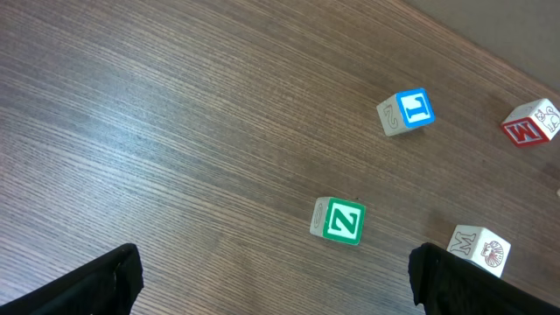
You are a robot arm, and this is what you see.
How far is the green-faced cube at (337, 221) displaced sideways from the gripper fingers?
(1) right 4 cm
(2) left 4 cm
Answer: (1)
What is the remaining forward travel for the fingers to reach the green-faced cube at (337, 221)?
(1) 17 cm
(2) 10 cm
Answer: (2)
